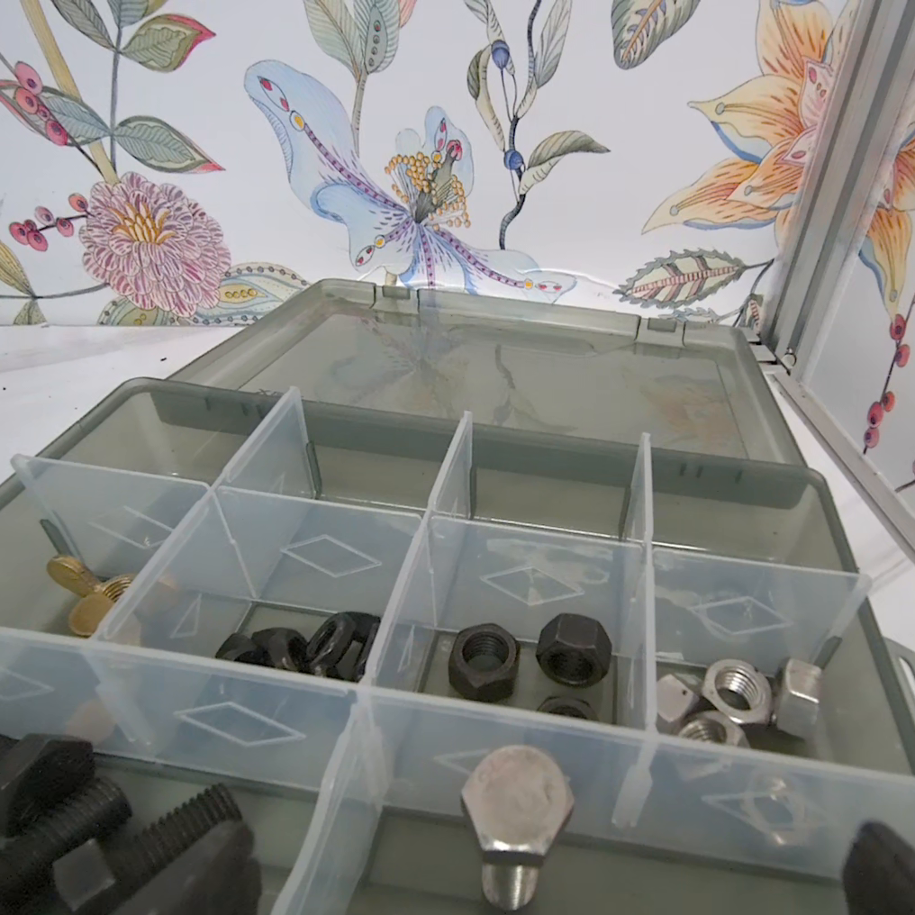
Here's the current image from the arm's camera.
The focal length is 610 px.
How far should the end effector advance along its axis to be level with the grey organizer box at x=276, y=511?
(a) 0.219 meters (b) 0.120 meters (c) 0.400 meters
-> (b) 0.120 meters
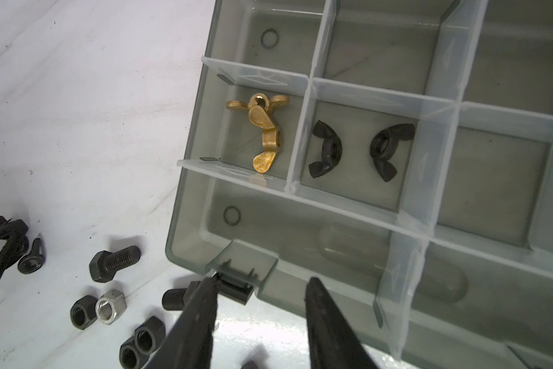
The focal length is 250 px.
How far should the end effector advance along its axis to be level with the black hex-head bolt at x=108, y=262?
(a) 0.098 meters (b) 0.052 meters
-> (a) 0.098 meters
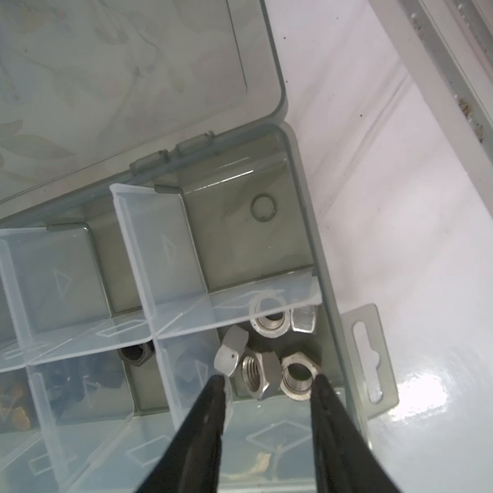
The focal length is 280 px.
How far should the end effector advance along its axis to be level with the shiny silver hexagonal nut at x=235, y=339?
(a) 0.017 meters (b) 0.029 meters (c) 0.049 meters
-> (c) 0.049 meters
